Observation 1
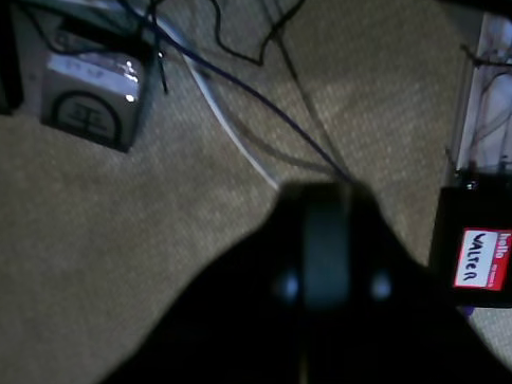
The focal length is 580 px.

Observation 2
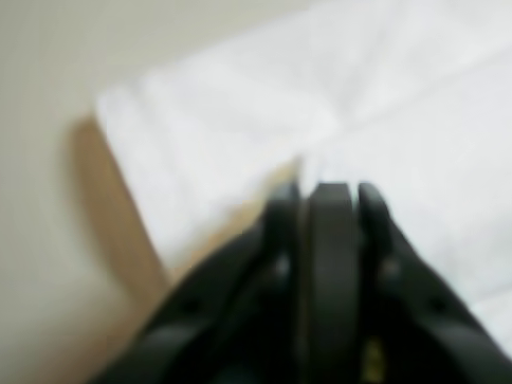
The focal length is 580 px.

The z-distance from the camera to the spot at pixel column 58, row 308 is seventeen centimetres.
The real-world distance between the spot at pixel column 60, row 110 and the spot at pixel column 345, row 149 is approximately eight centimetres.
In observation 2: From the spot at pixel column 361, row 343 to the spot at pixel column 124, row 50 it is eleven centimetres.
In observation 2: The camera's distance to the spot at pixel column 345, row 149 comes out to fifteen centimetres.
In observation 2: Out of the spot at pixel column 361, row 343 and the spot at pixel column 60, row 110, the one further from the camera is the spot at pixel column 60, row 110.
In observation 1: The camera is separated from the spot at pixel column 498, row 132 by fifty-two centimetres.
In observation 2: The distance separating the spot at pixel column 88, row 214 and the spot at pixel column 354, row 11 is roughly nine centimetres.
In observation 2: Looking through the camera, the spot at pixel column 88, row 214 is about seventeen centimetres away.
